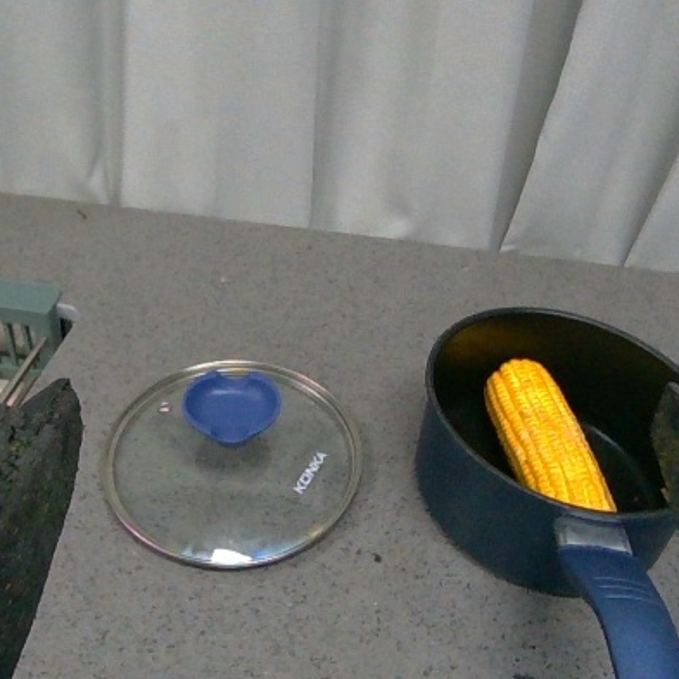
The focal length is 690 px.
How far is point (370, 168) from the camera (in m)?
0.687
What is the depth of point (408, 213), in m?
0.703
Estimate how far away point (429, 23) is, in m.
0.598
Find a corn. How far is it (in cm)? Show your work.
Location: (543, 439)
Edges: (510, 460), (579, 427)
Apparent size = √((579 − 510)² + (460 − 427)²) = 76 px
True size ≈ 4.6 cm
Distance = focal length × true size ÷ apparent size = 690 × 4.6 ÷ 76 = 41.8 cm
